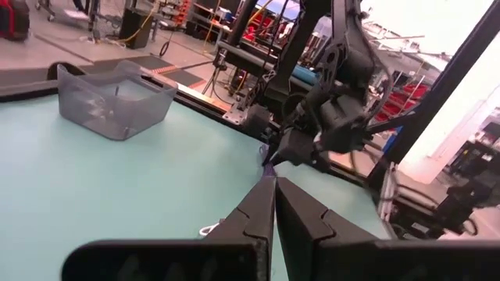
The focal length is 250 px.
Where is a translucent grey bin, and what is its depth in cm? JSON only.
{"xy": [113, 102], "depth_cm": 43.0}
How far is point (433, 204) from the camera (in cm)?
82.0
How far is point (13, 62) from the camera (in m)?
2.469
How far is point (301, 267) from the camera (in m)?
0.071
